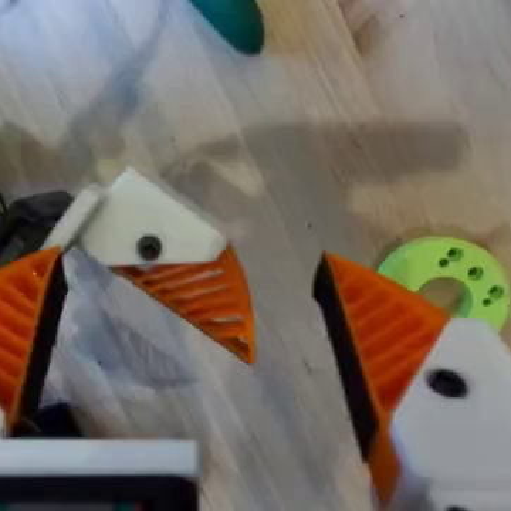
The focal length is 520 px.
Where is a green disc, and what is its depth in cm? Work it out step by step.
Pixel: (430, 257)
Opposite edges: (403, 244), (510, 305)
Apparent span = √((510 - 403)² + (305 - 244)²) = 123 px
Real span ≈ 8.0 cm
Distance from the camera = focal length × real span / apparent span = 520 × 8.0 / 123 = 33.8 cm
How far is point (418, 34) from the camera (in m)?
0.343
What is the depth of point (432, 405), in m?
0.111
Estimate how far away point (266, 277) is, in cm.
39.0
